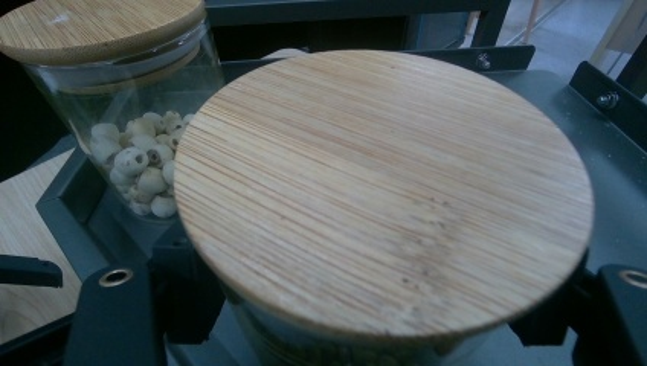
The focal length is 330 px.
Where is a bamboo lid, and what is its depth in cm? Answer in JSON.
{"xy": [382, 189], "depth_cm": 6.7}
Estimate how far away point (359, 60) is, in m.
0.100
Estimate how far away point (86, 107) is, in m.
0.109
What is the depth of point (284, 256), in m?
0.057
